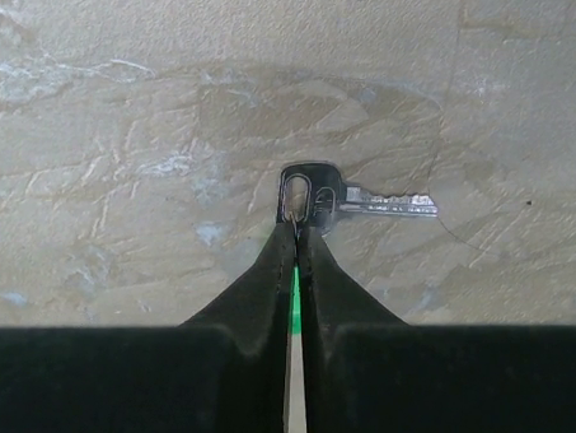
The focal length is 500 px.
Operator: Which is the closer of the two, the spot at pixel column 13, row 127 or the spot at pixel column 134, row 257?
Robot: Between the spot at pixel column 13, row 127 and the spot at pixel column 134, row 257, the one closer to the camera is the spot at pixel column 13, row 127.
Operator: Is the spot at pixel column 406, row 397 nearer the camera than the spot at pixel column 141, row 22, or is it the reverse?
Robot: Of the spot at pixel column 141, row 22 and the spot at pixel column 406, row 397, the one nearer the lens is the spot at pixel column 406, row 397.
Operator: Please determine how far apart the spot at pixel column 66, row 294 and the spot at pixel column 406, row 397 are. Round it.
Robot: Taking depth into account, the spot at pixel column 66, row 294 and the spot at pixel column 406, row 397 are 17 cm apart.
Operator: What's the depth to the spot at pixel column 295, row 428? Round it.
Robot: Seen from the camera, the spot at pixel column 295, row 428 lies at a depth of 23 cm.
